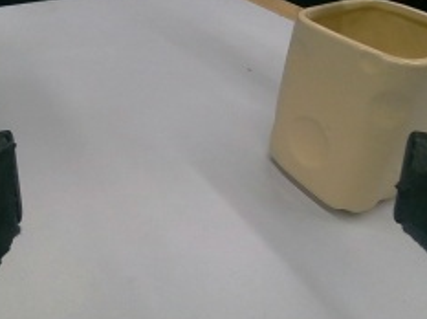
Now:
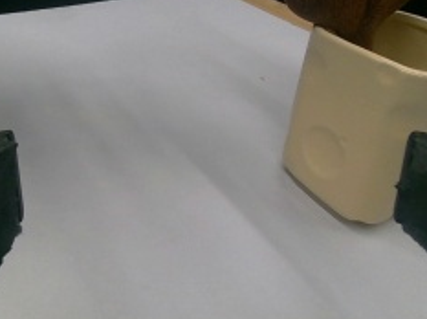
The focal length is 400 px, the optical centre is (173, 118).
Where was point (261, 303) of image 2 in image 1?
[247, 293]
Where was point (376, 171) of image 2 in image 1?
[360, 159]
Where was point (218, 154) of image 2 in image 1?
[205, 146]
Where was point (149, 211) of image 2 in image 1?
[135, 204]
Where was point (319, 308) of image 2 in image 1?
[305, 297]
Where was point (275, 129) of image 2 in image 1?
[262, 120]
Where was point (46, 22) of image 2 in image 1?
[31, 16]
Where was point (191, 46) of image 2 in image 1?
[178, 38]
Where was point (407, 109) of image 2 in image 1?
[390, 96]
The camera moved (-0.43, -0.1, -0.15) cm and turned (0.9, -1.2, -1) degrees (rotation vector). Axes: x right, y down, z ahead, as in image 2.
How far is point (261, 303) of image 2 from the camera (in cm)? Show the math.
Same point in image 1: (247, 293)
Lens distortion: small
Corrected for the turn = (247, 293) rotated by (-0.9, 1.2, 1) degrees = (253, 303)
Parallax in x = 253 - 261 = -8 px, too small to triangulate
Depth by eye ≈ 20.5 cm
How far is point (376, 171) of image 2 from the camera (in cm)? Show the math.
Same point in image 1: (360, 159)
Lens distortion: small
Corrected for the turn = (360, 159) rotated by (-0.9, 1.2, 1) degrees = (370, 169)
Parallax in x = 370 - 376 = -6 px, too small to triangulate
Depth by eye ≈ 21.8 cm
